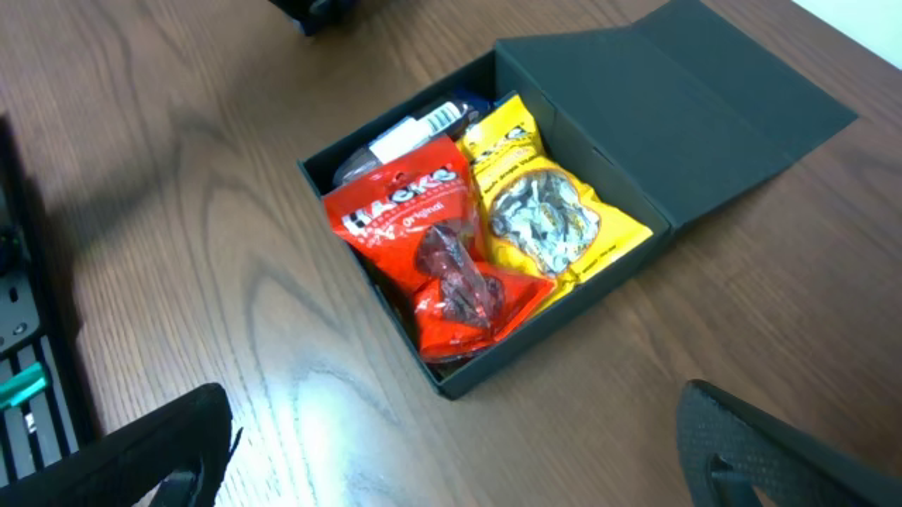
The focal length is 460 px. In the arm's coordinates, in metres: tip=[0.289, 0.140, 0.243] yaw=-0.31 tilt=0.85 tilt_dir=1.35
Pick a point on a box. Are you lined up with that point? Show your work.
Box: at (678, 117)
Where the gripper would land if lowered straight down: (484, 442)
Gap right in the image ≈ 0.167 m
Gap up in the image ≈ 0.245 m
Image right, in the arm's axes = (cos(yaw), sin(yaw)) = (cos(-0.31), sin(-0.31)) = (0.952, -0.305)
Image up, in the arm's axes = (-sin(yaw), cos(yaw)) = (0.305, 0.952)
Move = gap right × image right + gap up × image up = 0.167 × (0.952, -0.305) + 0.245 × (0.305, 0.952) = (0.234, 0.182) m
Target = tip + move = (0.289, 0.140) + (0.234, 0.182) = (0.523, 0.322) m
Length of the move = √(0.234² + 0.182²) = 0.296 m
Lined up (within 0.02 m)? 0.296 ≥ 0.02, so no
